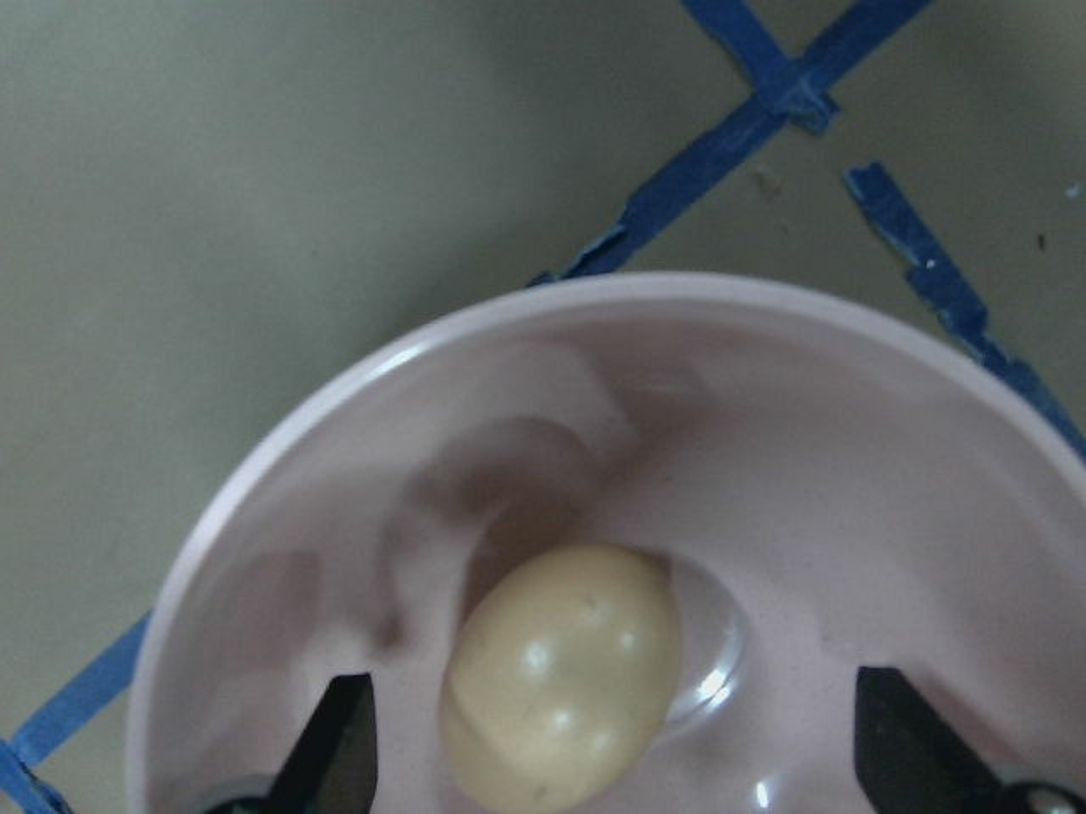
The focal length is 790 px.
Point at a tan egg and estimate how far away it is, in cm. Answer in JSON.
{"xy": [564, 665], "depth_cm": 14.6}
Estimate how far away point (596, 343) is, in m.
0.147
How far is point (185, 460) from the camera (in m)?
0.174
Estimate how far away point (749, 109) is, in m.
0.164
